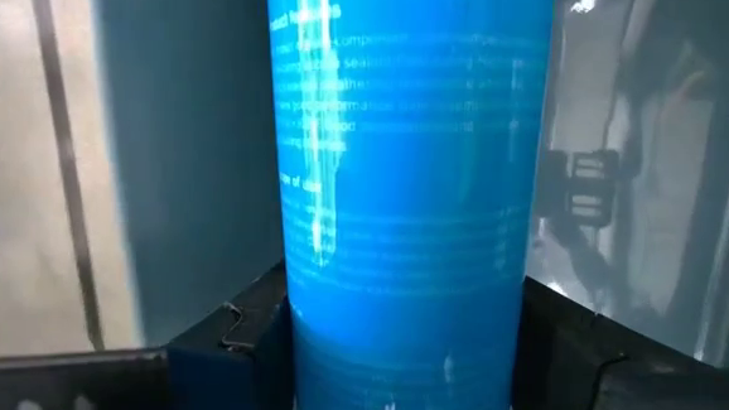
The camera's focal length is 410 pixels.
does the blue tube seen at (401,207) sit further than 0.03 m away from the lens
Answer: yes
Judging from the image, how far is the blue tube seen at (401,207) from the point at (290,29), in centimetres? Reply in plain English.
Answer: As the crow flies, the blue tube seen at (401,207) to the point at (290,29) is 3.0 cm.
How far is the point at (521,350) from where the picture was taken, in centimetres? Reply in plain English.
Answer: From the lens, the point at (521,350) is about 7.9 cm away.
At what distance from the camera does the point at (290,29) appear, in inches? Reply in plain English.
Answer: The camera sees the point at (290,29) at a depth of 2.4 in.
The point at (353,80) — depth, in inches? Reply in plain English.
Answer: The point at (353,80) has a depth from the camera of 2.2 in.
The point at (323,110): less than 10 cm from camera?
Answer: yes
